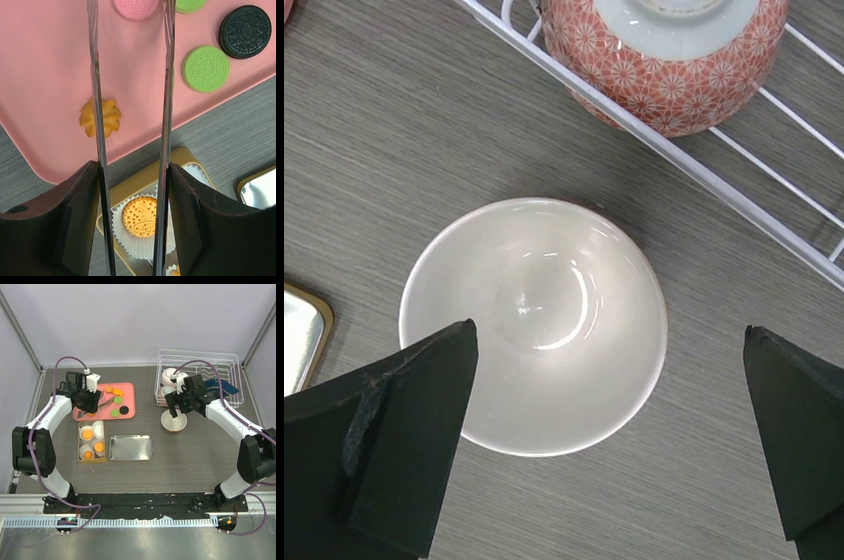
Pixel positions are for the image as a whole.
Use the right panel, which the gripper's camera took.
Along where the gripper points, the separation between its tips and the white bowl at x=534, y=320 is 63 mm.
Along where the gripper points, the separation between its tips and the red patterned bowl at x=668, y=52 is 100 mm.
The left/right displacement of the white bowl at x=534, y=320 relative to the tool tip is 44 mm left.
